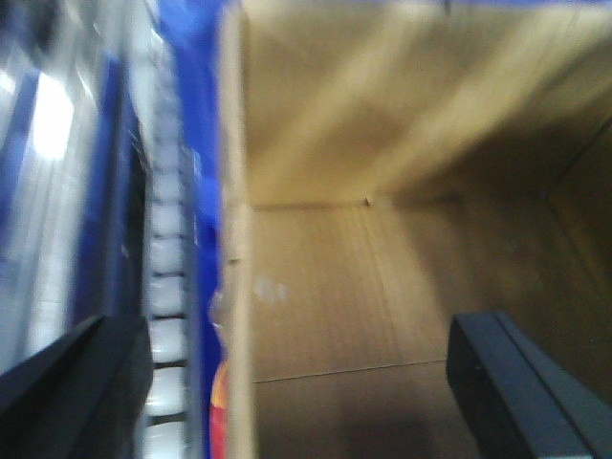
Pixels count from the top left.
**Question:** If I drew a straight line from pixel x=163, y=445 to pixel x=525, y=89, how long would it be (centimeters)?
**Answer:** 32.7 cm

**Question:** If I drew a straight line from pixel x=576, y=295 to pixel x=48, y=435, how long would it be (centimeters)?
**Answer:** 42.7 cm

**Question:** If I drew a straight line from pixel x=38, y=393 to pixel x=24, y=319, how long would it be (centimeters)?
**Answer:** 26.6 cm

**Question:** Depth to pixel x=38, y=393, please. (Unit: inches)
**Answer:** 3.1 in

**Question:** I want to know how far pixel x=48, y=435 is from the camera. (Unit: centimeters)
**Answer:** 7.2 cm

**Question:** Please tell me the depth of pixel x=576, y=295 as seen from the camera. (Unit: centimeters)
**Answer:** 40.0 cm

